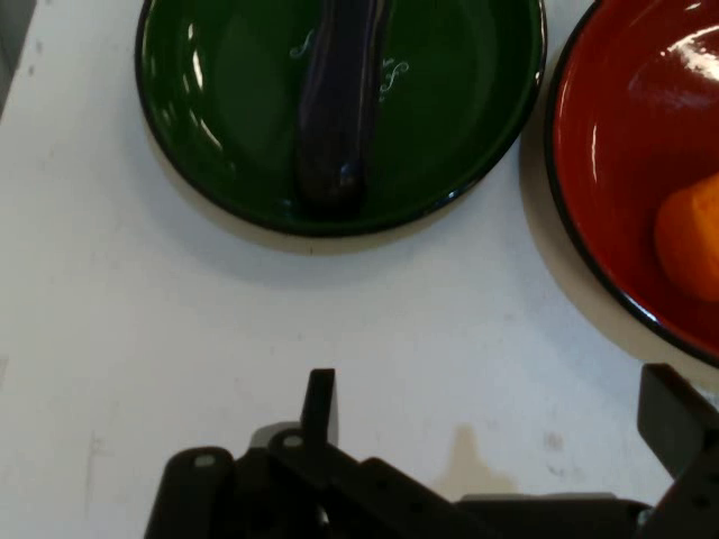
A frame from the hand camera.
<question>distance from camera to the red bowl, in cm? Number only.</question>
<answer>37.3</answer>
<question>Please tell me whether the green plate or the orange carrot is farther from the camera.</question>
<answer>green plate</answer>
